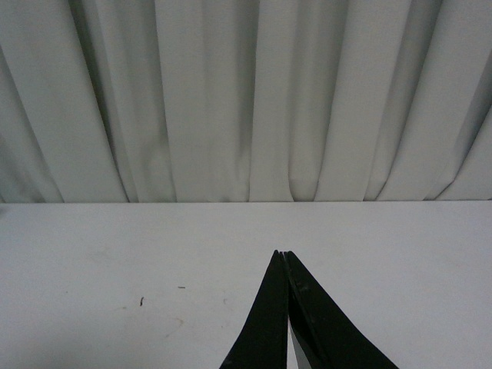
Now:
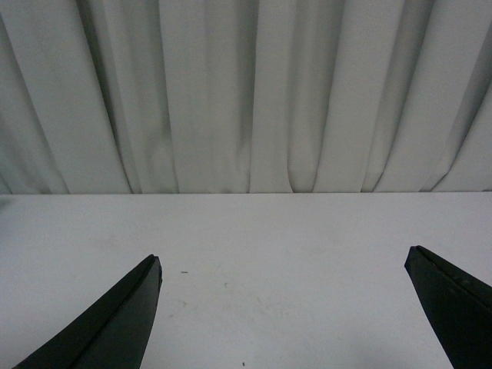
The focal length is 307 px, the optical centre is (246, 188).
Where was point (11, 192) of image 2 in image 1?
[3, 201]
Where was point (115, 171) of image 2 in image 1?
[111, 180]
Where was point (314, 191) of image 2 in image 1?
[316, 199]
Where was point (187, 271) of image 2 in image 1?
[184, 286]
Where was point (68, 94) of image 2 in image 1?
[61, 100]
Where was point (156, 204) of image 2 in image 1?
[153, 214]
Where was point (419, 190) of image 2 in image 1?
[423, 198]
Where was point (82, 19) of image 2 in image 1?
[76, 23]
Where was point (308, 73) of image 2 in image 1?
[310, 79]
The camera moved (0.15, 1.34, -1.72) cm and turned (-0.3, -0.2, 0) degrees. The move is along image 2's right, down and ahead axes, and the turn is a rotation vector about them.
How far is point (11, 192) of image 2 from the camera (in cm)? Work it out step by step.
Match in image 1: (3, 201)
Lens distortion: small
Corrected for the turn = (3, 201) rotated by (0.3, 0.2, 0) degrees = (5, 199)
Disparity in y = 199 - 192 = 7 px, too small to triangulate
Estimated depth: about 62.6 cm
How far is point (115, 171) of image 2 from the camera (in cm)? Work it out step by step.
Match in image 1: (111, 180)
Lens distortion: small
Corrected for the turn = (111, 180) rotated by (0.3, 0.2, 0) degrees = (112, 178)
Disparity in y = 178 - 171 = 7 px, too small to triangulate
Estimated depth: about 58.8 cm
